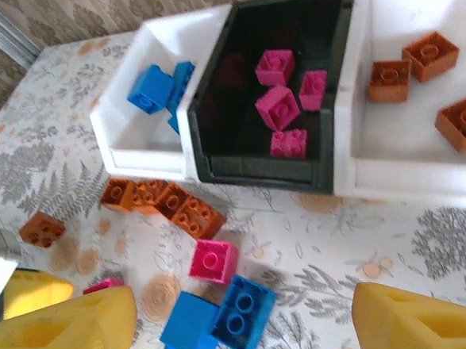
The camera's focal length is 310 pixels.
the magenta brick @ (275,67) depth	32 centimetres
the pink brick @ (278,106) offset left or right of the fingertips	right by 4 centimetres
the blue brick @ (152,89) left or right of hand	left
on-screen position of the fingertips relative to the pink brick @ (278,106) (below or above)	below
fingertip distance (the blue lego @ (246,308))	15 centimetres
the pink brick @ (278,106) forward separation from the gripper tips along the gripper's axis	23 centimetres
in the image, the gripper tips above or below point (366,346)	above
